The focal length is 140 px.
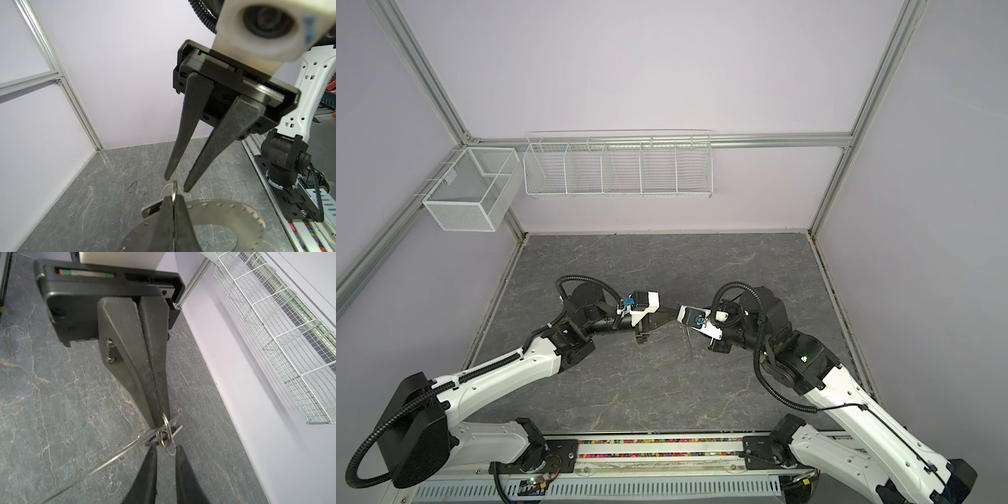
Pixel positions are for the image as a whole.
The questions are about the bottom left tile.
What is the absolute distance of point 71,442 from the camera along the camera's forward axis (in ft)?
0.98

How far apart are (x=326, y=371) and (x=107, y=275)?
1.961ft

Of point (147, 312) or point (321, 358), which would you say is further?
point (321, 358)

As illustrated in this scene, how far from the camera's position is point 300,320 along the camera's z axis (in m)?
0.45

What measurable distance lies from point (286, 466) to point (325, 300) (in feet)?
1.67

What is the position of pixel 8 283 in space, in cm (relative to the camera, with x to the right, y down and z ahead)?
(-43.4, -24.1, 37.0)

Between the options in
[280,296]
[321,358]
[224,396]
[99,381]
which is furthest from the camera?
[224,396]

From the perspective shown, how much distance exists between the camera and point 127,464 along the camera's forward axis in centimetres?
33.7

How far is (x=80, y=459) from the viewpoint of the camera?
29.4cm

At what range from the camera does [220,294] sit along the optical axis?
2.232 feet

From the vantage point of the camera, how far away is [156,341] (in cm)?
9.3

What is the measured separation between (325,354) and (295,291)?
0.20m

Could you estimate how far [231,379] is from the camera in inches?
25.74

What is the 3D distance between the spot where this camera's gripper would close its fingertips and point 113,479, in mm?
289

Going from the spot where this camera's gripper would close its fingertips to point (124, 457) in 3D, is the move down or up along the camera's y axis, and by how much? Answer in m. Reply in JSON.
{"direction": "down", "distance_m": 0.129}

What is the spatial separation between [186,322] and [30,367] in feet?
2.33

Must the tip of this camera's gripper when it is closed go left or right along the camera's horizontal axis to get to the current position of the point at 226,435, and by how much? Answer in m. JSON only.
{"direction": "right", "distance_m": 0.230}

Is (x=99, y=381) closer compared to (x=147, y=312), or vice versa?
(x=147, y=312)

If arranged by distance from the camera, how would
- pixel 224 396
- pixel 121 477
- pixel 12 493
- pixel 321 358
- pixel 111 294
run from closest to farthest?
pixel 111 294 → pixel 12 493 → pixel 121 477 → pixel 321 358 → pixel 224 396

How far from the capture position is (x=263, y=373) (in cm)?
55.9

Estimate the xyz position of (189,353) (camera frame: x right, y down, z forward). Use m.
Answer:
(0.106, -0.112, 0.684)

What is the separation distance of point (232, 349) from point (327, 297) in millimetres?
308

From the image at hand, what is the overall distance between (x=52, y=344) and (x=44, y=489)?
299 mm

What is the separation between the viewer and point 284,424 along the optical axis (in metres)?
0.51

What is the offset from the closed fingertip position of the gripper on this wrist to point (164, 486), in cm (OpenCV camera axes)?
(-0.8, 20.3, 26.3)

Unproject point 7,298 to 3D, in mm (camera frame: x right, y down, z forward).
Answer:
(-417, -193, 353)
